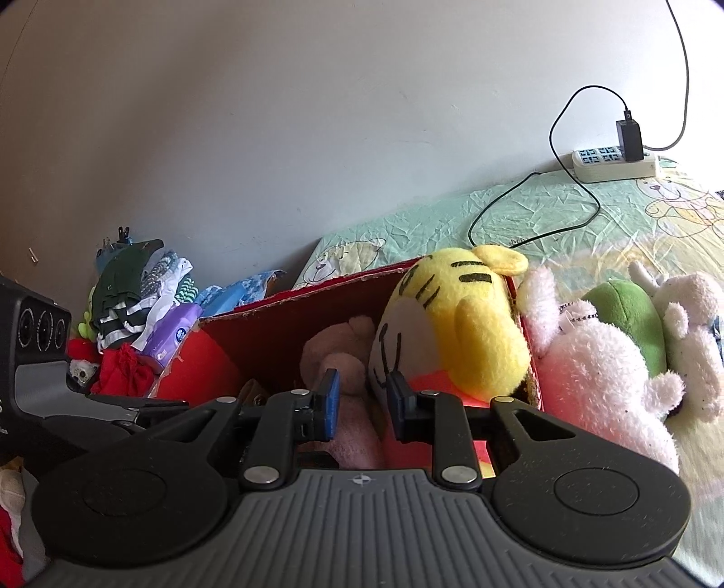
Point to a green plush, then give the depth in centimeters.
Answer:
[634,317], 18.0 centimeters

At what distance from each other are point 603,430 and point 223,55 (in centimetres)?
76.0

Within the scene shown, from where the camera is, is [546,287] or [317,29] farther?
[317,29]

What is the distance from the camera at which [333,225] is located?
70.9cm

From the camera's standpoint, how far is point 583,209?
0.411 meters

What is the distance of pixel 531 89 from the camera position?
1.506 feet

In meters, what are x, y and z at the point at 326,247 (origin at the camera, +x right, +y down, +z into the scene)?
(-0.073, -0.091, 0.657)

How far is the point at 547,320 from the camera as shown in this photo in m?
0.156

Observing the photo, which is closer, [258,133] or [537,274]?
[537,274]

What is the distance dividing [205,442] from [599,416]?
0.170 m

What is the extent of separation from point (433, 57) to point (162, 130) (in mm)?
601

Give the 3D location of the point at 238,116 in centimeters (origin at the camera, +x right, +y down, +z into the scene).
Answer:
(-25.2, -35.6, 58.1)

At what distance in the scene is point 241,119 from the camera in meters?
0.583

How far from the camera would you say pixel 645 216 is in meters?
0.337

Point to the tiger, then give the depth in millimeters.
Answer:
[475, 326], 129 millimeters

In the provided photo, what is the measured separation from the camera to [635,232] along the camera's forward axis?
0.327 meters

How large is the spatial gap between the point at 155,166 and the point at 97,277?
634 millimetres

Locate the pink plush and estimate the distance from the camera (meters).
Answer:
(335, 358), 0.203 meters

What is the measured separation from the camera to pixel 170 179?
691 millimetres

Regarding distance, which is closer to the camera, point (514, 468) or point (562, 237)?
point (514, 468)

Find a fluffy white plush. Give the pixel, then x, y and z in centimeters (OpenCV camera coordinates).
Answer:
(597, 371), at (11.7, 3.9, 13.6)
